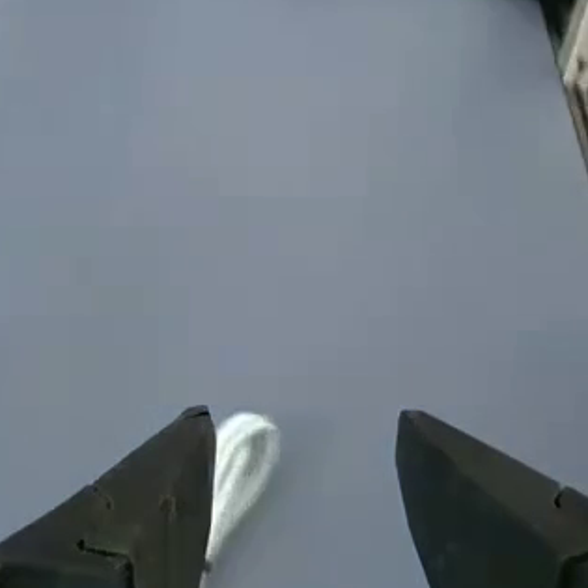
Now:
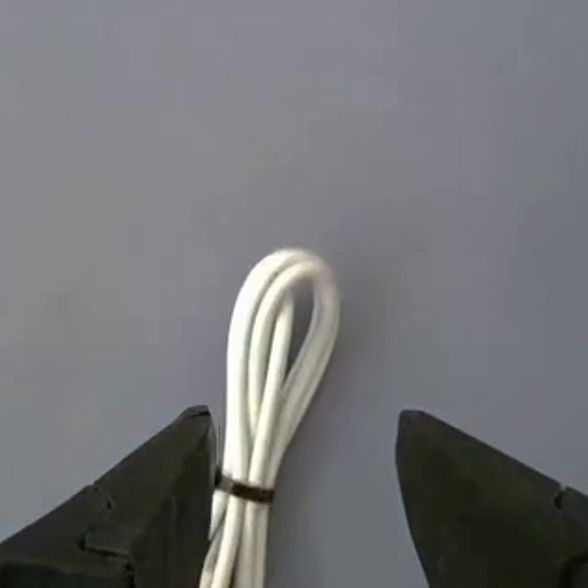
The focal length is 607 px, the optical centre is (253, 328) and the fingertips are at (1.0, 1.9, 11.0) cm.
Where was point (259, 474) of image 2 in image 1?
[211, 549]
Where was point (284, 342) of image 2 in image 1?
[244, 465]
